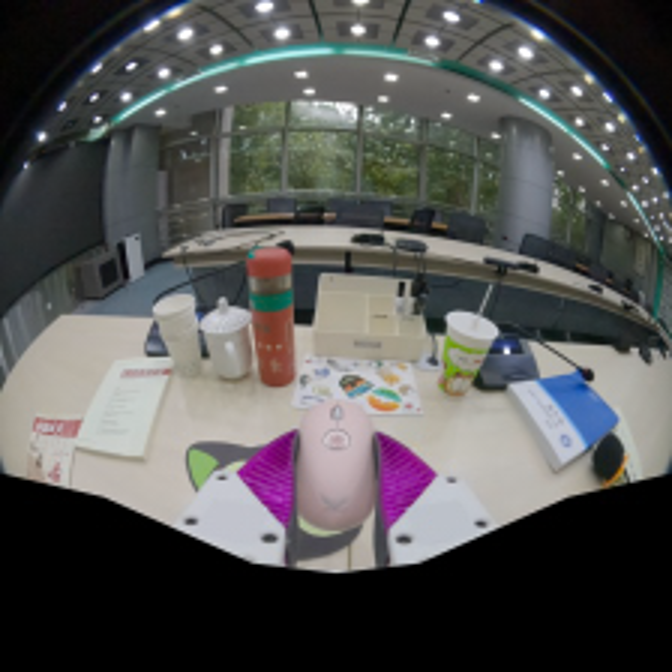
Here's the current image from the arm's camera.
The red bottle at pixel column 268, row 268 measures 5.8 cm across.
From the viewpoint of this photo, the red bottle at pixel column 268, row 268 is 33.7 cm away.
